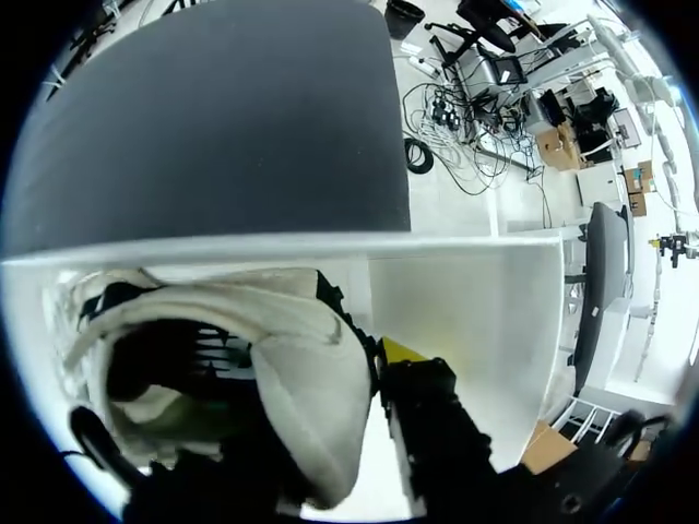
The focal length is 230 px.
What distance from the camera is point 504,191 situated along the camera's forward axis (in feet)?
4.122

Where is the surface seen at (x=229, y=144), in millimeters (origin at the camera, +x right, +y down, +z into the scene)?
(-100, -91, 150)

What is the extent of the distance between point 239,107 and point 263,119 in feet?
0.094

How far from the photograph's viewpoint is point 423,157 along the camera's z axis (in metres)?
1.072

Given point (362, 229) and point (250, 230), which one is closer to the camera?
point (250, 230)

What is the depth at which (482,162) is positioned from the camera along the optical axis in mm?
1198

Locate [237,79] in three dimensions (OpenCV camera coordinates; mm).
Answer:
(-110, -168, 146)

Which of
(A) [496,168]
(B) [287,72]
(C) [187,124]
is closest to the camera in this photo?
(C) [187,124]

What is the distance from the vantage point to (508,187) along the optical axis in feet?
4.174

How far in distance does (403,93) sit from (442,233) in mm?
833

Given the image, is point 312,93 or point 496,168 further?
point 496,168

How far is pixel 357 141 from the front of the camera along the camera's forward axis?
0.177m

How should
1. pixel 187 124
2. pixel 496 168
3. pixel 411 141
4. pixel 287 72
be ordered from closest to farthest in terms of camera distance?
1. pixel 187 124
2. pixel 287 72
3. pixel 411 141
4. pixel 496 168

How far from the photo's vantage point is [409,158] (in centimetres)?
105.3

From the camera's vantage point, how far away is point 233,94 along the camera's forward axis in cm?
14.7

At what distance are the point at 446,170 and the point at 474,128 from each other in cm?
39.2

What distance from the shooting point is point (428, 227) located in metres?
1.086

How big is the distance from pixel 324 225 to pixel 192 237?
0.342 ft

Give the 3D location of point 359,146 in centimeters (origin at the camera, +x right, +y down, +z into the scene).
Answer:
(0.5, -9.3, 17.8)

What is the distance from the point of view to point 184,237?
0.140 m

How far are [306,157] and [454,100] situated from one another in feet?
4.962

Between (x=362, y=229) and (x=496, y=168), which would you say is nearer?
(x=362, y=229)

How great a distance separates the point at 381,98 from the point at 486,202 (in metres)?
1.293
